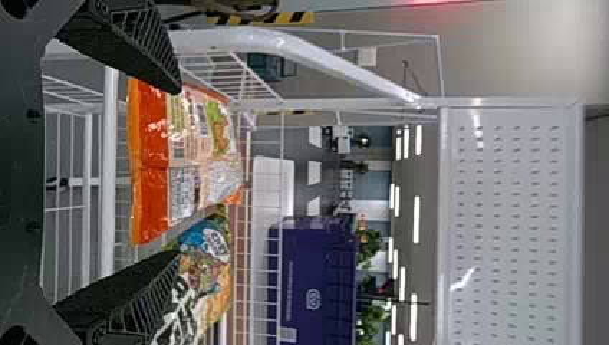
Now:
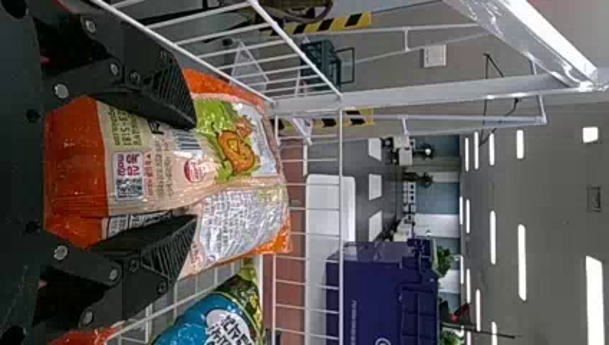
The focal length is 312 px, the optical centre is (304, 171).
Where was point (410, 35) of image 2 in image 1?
[346, 37]
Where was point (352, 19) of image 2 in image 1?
[296, 15]
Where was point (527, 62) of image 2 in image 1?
[435, 70]
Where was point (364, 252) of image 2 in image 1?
[299, 222]
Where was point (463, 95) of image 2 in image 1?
[353, 107]
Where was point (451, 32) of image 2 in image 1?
[382, 38]
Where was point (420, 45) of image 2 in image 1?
[354, 46]
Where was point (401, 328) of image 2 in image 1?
[327, 280]
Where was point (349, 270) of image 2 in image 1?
[288, 237]
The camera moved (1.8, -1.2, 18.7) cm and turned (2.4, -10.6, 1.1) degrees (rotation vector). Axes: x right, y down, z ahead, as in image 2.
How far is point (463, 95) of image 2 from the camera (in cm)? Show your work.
Same point in image 1: (353, 107)
Lens distortion: small
With the camera's turn undone = (353, 107) rotated by (-2.4, 10.6, -1.1) degrees = (413, 116)
Shift in x = 413 - 463 = -50 px
Pixels from centre = 413 - 304 = 109 px
Depth = (focal length · move right - pixels from centre · move ahead) / shift = (312 · 1.8 - 109 · 18.7) / (-50) = (561.6 - 2038.3) / (-50) = -1476.7 / (-50) = 29.5 cm
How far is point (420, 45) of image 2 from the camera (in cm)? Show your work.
Same point in image 1: (354, 46)
Lens distortion: small
With the camera's turn undone = (354, 46) rotated by (-2.4, 10.6, -1.1) degrees = (412, 54)
Shift in y = 54 - 45 = 9 px, too small to triangulate
Depth ≈ 186.7 cm
